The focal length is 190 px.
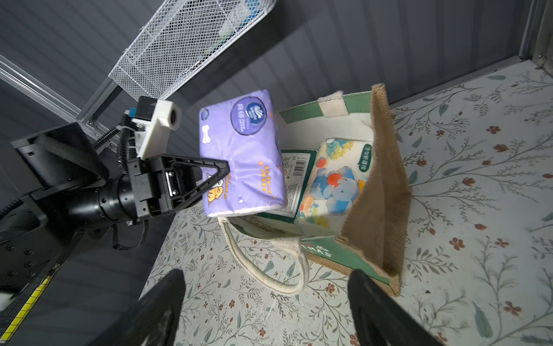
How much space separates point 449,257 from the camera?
29.2cm

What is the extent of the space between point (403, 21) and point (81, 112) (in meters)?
0.971

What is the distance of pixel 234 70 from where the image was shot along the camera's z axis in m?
0.516

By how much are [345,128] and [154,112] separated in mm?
265

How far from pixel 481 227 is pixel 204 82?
2.136ft

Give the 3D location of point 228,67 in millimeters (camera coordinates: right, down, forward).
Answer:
(-105, -252, 512)

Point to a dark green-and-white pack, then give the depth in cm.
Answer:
(294,176), 34.8 cm

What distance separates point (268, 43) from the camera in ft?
1.481

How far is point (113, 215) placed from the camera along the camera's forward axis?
0.725ft

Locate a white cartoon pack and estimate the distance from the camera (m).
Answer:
(335,179), 0.271 m

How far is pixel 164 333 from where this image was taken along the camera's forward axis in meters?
0.081

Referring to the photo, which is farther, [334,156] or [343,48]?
[343,48]

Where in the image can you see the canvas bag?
(376,185)

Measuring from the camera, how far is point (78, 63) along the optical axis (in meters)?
0.570

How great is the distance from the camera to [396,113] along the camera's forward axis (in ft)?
1.592

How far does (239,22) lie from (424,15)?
1.157 feet

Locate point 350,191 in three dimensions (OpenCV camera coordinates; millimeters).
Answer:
(109, 27, 255)

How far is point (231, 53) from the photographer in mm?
484

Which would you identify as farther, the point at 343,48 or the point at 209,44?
the point at 343,48

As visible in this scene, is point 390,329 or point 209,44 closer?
point 390,329
